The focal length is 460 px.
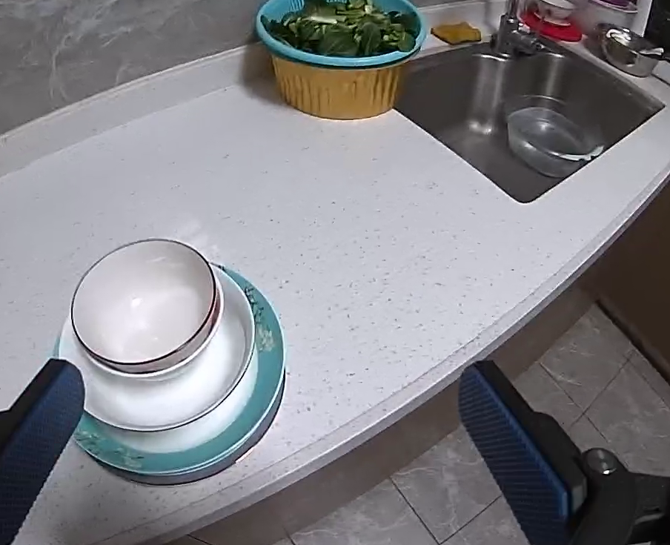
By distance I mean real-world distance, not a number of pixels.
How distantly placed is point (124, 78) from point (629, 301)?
1.609 metres

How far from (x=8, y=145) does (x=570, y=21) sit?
1604 mm

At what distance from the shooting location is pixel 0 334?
1.354ft

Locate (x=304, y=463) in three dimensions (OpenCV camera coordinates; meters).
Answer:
(-0.022, 0.171, 0.384)

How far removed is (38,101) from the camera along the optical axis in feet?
1.909

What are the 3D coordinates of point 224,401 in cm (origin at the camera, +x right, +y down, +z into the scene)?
(-8.5, 10.3, 34.5)

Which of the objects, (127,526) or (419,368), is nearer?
(127,526)

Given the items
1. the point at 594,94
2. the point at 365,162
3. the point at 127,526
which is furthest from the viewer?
the point at 594,94

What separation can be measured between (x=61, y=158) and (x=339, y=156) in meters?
0.438

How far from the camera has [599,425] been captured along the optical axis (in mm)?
1239

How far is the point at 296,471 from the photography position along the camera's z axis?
0.380 metres

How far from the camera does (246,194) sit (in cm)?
58.6

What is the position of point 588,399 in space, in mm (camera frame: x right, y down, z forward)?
(834, 422, 1294)

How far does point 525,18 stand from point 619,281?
910 millimetres

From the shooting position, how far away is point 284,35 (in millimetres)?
657

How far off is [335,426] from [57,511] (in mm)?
268

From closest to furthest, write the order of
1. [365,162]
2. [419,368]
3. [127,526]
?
[127,526] → [419,368] → [365,162]

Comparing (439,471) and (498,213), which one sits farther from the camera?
(439,471)

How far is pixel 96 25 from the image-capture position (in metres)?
0.565

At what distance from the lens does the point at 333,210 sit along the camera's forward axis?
577mm

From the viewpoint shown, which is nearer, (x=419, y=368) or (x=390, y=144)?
(x=419, y=368)

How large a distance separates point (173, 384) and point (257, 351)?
0.082 metres

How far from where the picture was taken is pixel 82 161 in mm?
608
